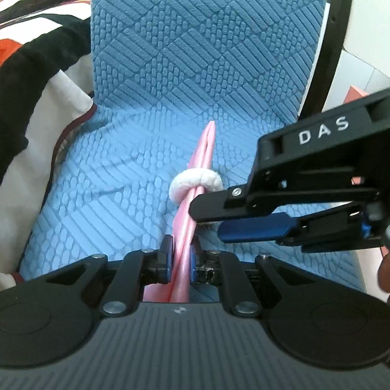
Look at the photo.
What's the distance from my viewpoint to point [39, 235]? 19.1 cm
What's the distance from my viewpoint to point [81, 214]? 21.7 cm
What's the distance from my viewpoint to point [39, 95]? 20.3 cm
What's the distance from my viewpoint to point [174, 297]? 11.7 cm
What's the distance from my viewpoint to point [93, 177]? 24.6 cm
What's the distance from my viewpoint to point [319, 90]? 32.4 cm
